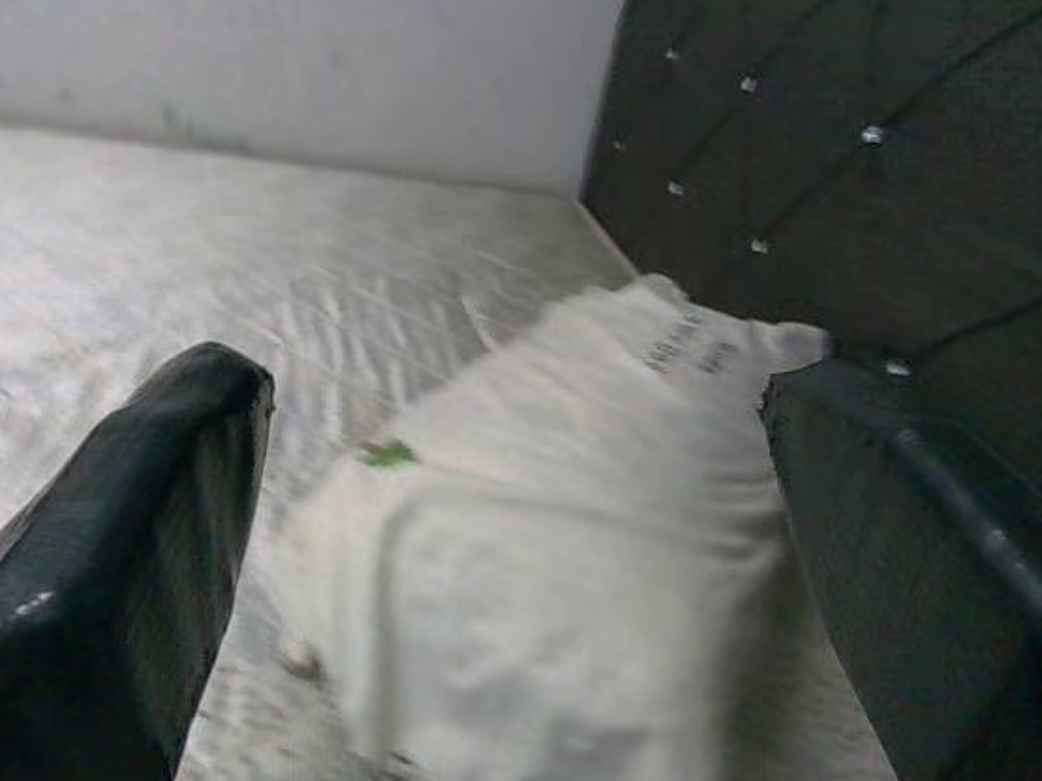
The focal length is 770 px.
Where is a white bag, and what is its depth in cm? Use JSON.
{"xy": [522, 584], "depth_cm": 46.7}
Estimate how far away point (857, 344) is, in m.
0.77
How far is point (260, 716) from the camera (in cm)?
49.1
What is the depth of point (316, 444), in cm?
74.3
